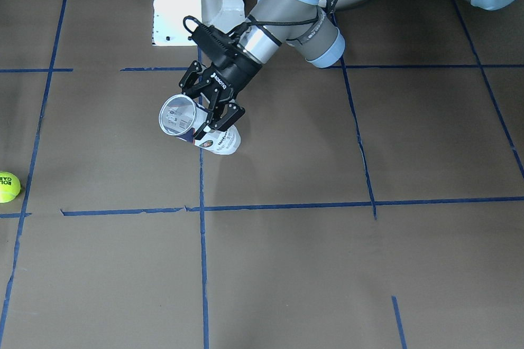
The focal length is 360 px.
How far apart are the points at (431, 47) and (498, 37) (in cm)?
21.6
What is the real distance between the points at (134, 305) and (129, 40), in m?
0.700
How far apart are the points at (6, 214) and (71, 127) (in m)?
0.247
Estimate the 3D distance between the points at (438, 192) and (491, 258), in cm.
17.5
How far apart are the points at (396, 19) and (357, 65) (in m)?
0.241
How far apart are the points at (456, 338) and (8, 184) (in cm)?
98.9
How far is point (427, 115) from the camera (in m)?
0.967
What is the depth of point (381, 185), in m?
0.880
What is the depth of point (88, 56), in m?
0.998
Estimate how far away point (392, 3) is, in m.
1.128
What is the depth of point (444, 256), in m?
0.813
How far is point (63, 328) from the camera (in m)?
0.722
